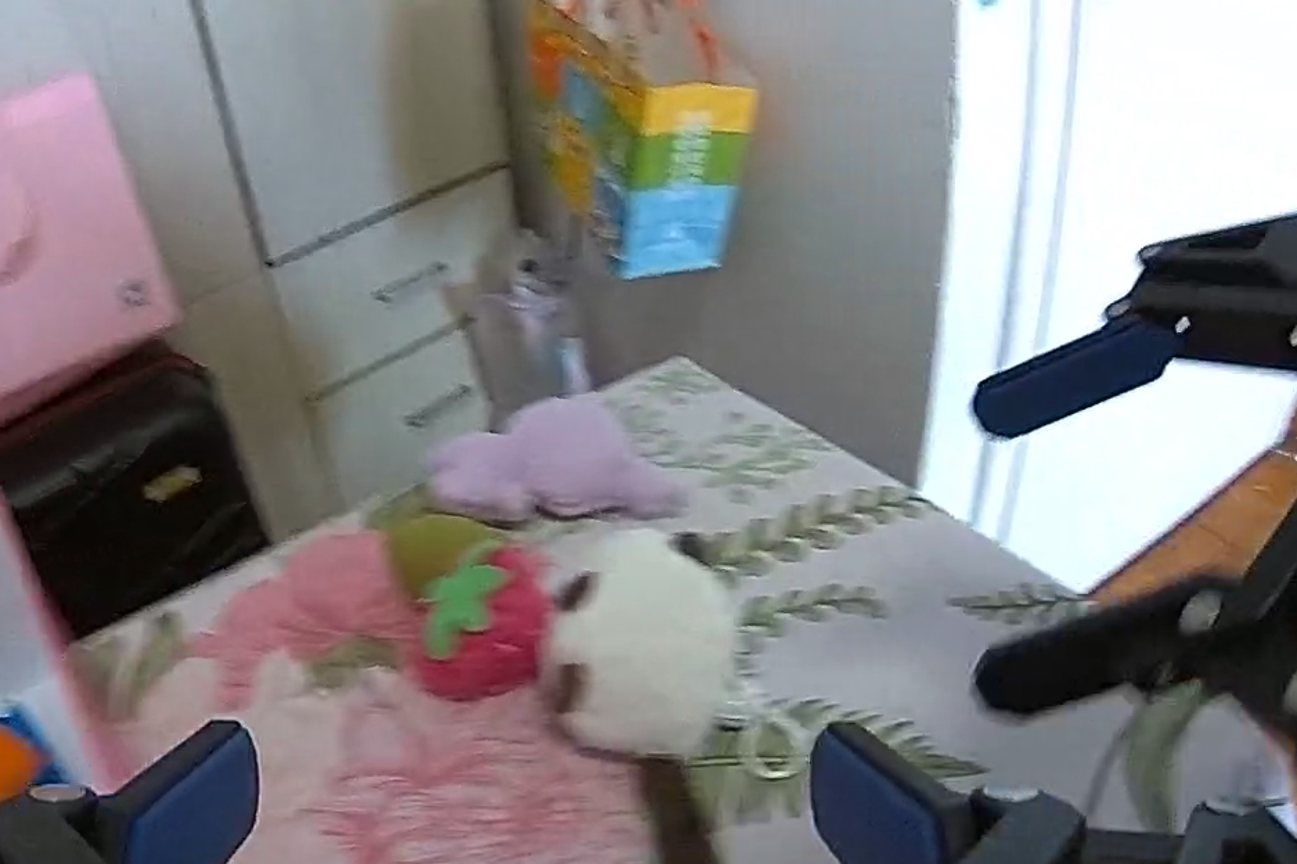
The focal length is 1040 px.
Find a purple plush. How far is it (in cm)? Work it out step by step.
Pixel: (554, 465)
Edges: (428, 466), (642, 455)
Size in the image = √((642 - 428)² + (466 - 455)²) = 214 px
Physical size ≈ 10.4 cm
Distance = focal length · physical size / size in the image = 1040 · 10.4 / 214 = 50.5 cm
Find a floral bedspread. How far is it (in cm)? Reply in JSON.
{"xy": [428, 860], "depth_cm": 36.2}
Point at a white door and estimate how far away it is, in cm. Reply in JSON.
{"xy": [1137, 57], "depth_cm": 73.7}
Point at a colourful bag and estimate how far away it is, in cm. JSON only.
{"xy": [665, 155], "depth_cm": 84.0}
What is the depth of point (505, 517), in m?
0.490
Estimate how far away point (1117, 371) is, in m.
0.224
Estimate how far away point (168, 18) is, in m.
0.914
